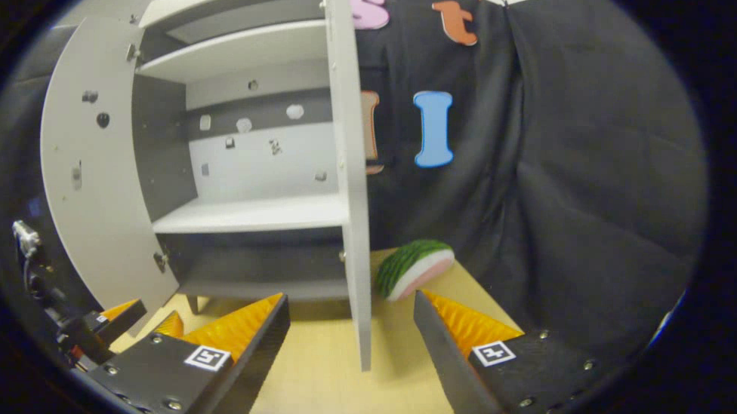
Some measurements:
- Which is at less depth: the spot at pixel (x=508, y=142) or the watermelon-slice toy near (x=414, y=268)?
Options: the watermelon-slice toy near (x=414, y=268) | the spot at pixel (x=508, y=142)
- the watermelon-slice toy near (x=414, y=268)
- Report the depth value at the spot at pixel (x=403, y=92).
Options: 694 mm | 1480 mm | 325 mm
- 694 mm
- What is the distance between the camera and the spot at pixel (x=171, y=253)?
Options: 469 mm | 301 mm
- 469 mm
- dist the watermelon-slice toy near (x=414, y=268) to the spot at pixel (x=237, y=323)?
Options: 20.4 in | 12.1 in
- 20.4 in
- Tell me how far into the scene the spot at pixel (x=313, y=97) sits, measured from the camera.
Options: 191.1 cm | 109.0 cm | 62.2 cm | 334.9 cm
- 62.2 cm
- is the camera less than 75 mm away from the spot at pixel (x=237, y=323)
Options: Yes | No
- No
